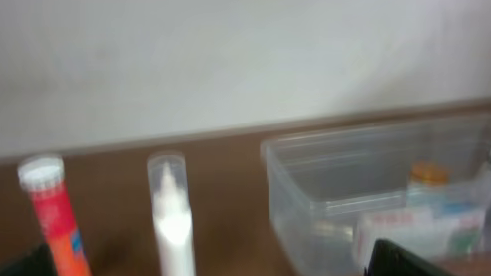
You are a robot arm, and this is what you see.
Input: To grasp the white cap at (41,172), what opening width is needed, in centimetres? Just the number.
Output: 3.4
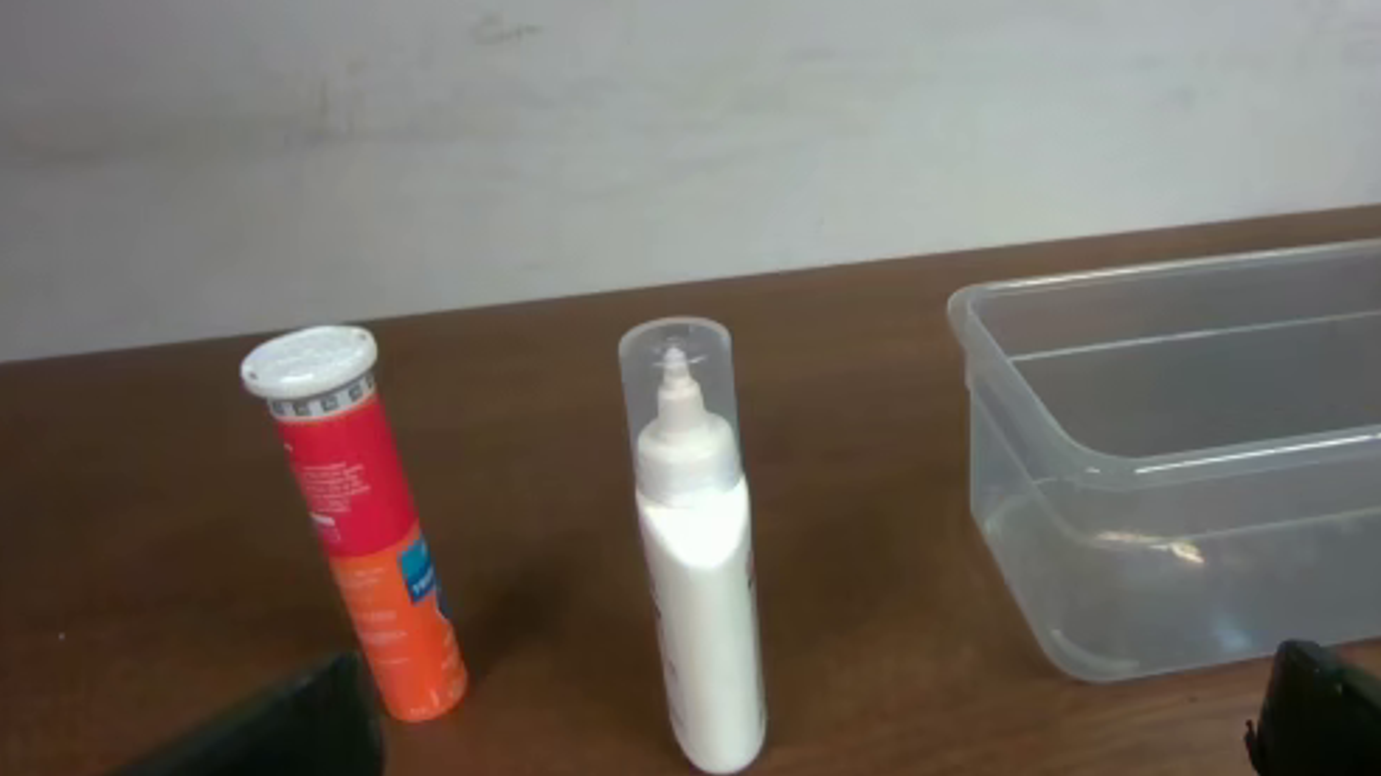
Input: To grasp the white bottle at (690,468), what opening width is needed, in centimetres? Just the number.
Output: 2.7
